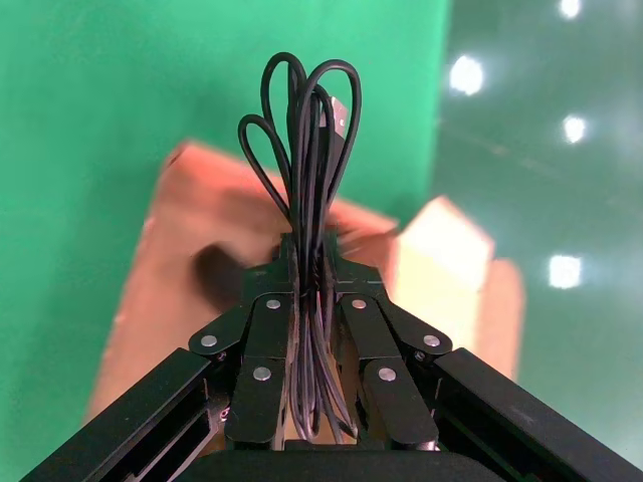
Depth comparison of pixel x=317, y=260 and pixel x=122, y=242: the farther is pixel x=122, y=242.
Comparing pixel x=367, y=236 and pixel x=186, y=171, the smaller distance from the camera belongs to pixel x=186, y=171.
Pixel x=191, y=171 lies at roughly 0.303 m from the camera.
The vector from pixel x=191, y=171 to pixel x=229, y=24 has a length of 0.122 m.
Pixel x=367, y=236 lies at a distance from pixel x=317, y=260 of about 0.218 m.
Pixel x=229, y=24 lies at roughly 0.332 m from the camera.
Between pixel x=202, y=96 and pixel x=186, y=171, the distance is 0.058 m.
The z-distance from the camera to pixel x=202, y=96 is 0.315 m.
